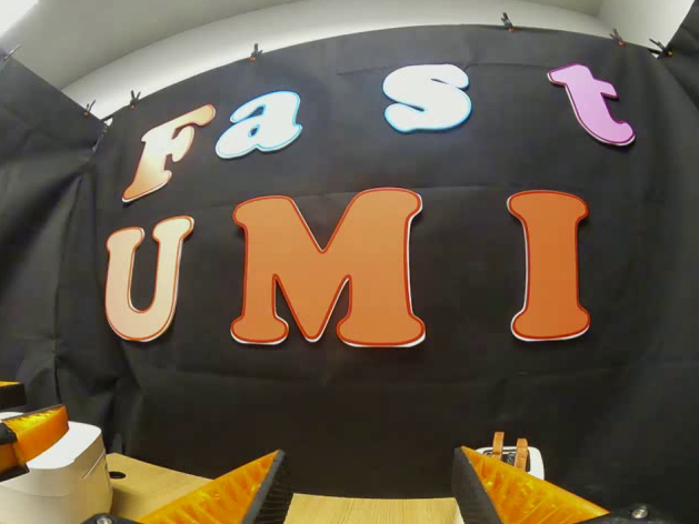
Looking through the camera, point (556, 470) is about forty-nine centimetres away.
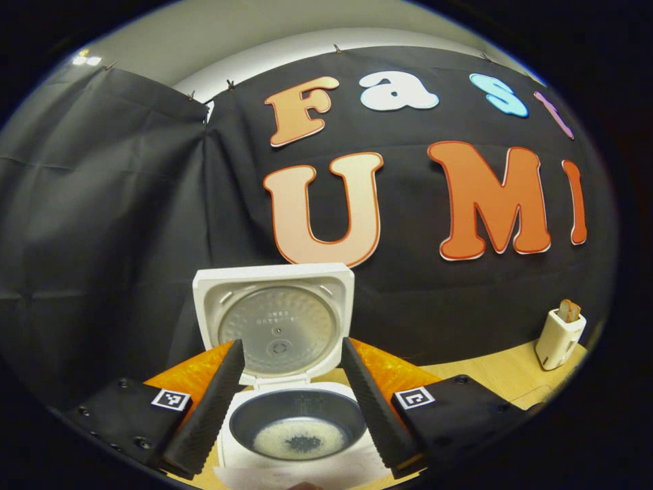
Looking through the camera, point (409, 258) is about forty-eight centimetres away.
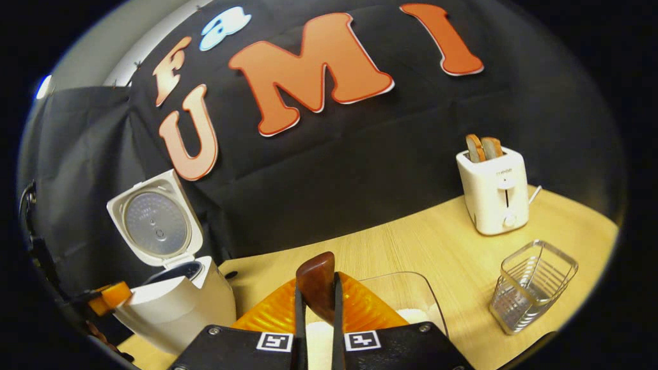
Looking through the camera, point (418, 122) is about forty-six centimetres away.
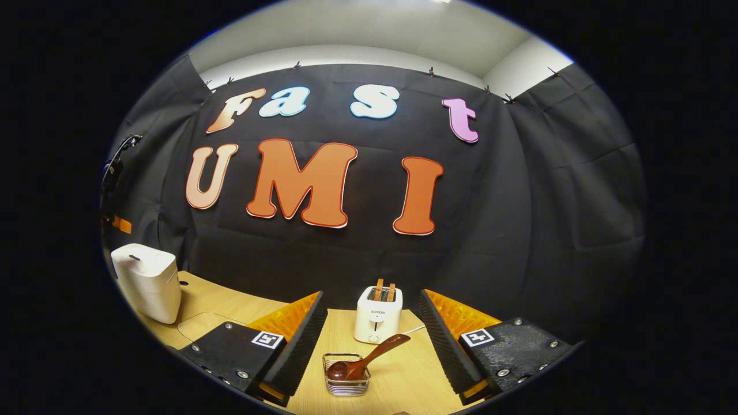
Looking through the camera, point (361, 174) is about sixty-two centimetres away.
